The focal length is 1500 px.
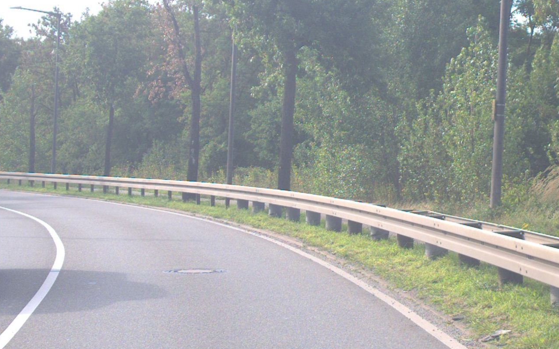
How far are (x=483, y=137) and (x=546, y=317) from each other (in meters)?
27.8

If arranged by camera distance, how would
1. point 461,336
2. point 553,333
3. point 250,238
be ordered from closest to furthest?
point 553,333, point 461,336, point 250,238

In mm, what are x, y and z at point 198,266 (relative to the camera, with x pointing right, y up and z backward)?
(-1080, -1218, -19877)

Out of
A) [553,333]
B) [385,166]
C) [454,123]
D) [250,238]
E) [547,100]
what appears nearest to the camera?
[553,333]

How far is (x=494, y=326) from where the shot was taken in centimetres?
1189

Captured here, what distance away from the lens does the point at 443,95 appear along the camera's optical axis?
1767 inches

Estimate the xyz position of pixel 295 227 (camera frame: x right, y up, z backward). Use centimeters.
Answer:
(29, -98, -2764)

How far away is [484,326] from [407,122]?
32717 mm

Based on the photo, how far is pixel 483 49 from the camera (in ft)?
129

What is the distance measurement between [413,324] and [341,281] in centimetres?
462

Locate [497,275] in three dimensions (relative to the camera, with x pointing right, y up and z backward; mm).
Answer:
(2262, -1044, -15466)

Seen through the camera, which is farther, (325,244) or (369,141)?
(369,141)

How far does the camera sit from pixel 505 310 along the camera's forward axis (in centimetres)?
1278

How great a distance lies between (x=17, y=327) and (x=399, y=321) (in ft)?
11.2

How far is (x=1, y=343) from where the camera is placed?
12558mm

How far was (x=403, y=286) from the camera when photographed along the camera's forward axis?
1647 cm

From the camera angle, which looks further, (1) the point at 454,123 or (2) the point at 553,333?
(1) the point at 454,123

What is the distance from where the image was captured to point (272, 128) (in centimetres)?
7245

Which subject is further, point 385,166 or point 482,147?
point 385,166

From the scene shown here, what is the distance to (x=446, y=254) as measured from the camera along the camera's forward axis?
18.2 meters

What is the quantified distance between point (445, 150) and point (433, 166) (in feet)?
4.98

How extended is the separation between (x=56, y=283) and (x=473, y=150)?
22140 millimetres

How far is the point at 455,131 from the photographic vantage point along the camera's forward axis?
4067 cm
